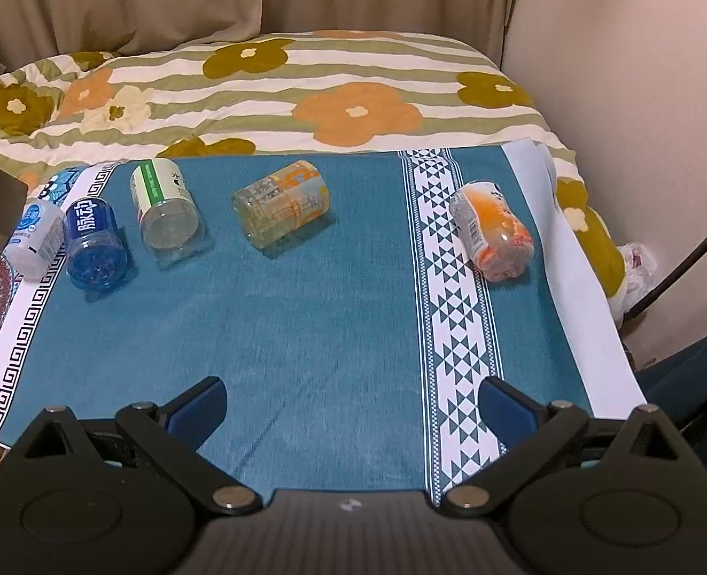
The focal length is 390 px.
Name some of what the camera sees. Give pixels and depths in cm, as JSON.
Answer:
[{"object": "orange cup", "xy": [494, 230], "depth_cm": 33.0}, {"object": "blue cloth", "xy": [289, 332], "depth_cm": 33.2}, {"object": "flowered quilt", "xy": [354, 91], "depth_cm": 90.2}, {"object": "yellow cup", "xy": [282, 207], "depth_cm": 35.1}]

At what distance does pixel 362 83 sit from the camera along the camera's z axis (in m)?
0.927

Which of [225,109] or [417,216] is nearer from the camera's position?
[417,216]

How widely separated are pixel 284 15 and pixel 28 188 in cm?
105.3

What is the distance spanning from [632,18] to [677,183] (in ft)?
1.316

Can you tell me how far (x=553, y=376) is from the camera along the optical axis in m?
0.300

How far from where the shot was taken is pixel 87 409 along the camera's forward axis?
0.280 meters

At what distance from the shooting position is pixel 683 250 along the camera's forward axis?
1.940ft

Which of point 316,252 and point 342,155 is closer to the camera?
point 316,252

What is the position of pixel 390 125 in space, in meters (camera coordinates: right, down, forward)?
(0.082, -0.354, 0.826)

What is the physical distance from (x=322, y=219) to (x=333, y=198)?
3.4 centimetres

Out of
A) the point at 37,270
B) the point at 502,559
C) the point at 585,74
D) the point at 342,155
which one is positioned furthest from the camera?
the point at 585,74

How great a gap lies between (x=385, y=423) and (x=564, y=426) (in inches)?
8.85

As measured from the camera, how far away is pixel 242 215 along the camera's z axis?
1.191 ft

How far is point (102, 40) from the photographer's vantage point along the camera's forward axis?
3.826ft

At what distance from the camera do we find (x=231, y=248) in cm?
38.4

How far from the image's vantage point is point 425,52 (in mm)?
1065

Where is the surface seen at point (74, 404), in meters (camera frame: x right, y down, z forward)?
(-0.249, 0.105, 0.282)
